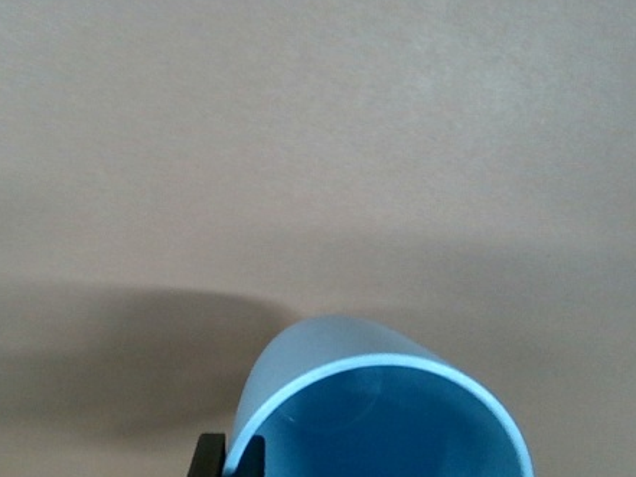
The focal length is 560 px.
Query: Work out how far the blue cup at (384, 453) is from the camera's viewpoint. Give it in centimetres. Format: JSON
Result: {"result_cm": 20.6}
